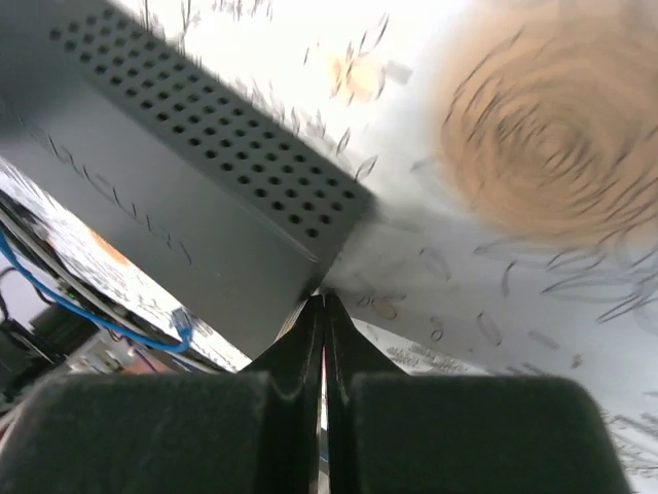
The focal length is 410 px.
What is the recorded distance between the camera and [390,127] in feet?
0.278

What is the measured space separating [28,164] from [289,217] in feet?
0.397

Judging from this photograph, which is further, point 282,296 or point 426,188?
point 282,296

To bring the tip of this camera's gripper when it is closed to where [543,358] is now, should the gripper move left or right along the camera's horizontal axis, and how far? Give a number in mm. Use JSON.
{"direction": "right", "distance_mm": 57}

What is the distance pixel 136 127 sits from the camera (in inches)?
3.86

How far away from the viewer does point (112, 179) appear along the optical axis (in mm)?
123

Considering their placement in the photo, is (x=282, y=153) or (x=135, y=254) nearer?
(x=282, y=153)

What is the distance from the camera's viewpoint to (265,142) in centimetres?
10.0

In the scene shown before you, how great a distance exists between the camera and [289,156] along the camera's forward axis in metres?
0.100

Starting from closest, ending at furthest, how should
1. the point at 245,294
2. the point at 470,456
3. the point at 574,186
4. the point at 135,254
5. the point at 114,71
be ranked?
the point at 470,456
the point at 574,186
the point at 114,71
the point at 245,294
the point at 135,254

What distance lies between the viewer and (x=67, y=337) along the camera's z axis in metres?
0.453

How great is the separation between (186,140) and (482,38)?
68 millimetres

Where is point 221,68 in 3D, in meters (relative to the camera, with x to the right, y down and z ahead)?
(-0.027, -0.046, 0.102)

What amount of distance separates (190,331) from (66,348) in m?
0.250

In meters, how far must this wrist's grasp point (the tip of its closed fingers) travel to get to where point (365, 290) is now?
0.023

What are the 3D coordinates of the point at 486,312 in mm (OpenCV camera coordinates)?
(41, 16, 106)

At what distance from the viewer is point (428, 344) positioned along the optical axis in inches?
5.17

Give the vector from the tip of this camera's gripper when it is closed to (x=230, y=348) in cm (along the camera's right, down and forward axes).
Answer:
(-6.6, 4.7, 12.6)

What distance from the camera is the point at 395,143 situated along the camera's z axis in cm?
8.7

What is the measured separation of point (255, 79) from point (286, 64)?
0.012 meters

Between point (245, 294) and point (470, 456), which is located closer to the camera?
point (470, 456)

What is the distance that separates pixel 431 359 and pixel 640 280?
0.240ft

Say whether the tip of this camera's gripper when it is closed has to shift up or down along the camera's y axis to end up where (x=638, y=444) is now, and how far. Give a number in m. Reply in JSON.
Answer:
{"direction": "down", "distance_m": 0.032}

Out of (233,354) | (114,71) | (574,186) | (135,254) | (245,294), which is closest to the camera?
(574,186)

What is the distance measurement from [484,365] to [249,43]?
0.358 ft

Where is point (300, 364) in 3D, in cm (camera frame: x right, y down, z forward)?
(-0.6, 2.3, 8.2)

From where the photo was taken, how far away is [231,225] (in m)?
0.104
